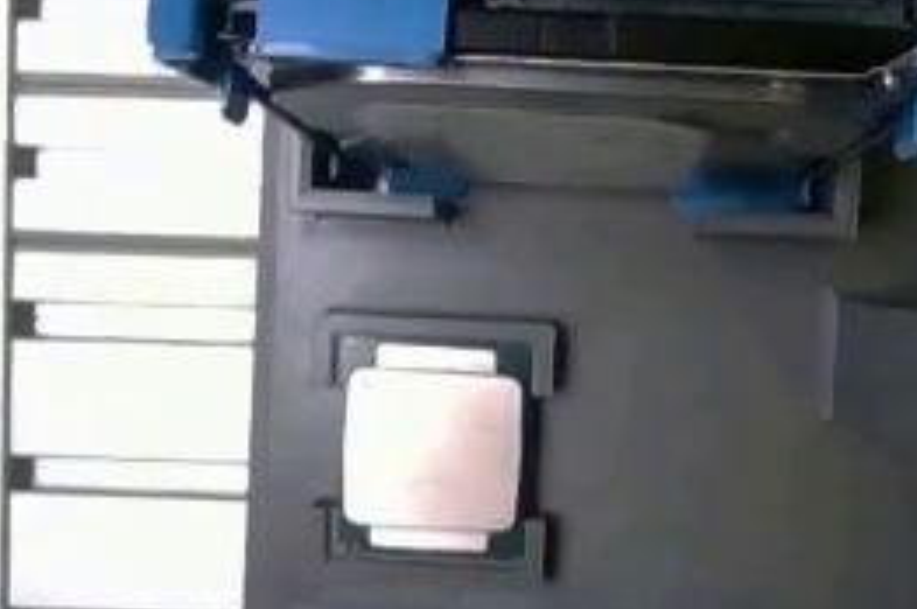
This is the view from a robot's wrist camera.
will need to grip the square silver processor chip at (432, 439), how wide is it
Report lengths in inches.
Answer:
1.6 in
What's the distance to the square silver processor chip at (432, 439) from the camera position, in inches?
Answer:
12.9 in
